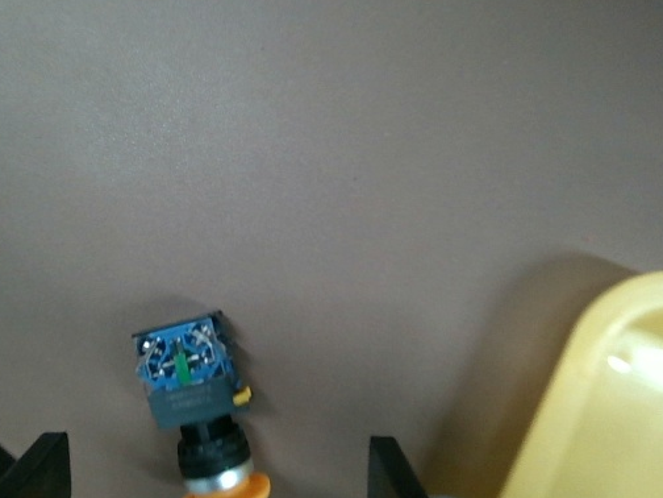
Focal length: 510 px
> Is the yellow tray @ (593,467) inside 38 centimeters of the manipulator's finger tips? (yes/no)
Yes
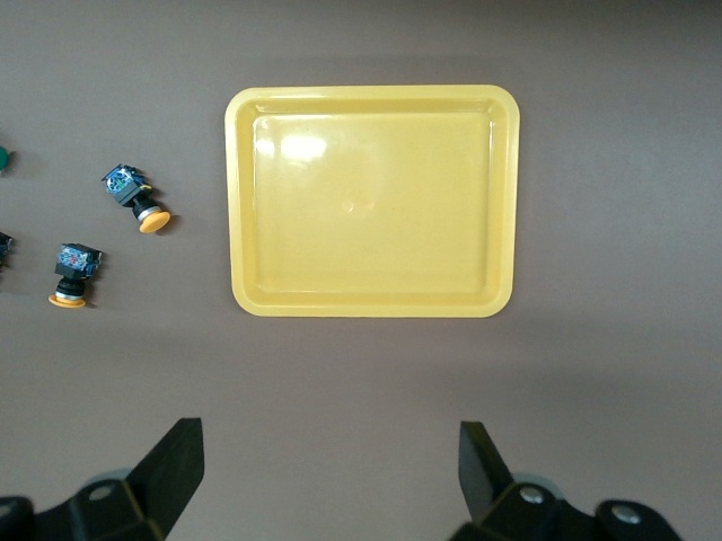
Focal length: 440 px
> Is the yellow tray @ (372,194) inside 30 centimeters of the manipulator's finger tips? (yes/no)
No
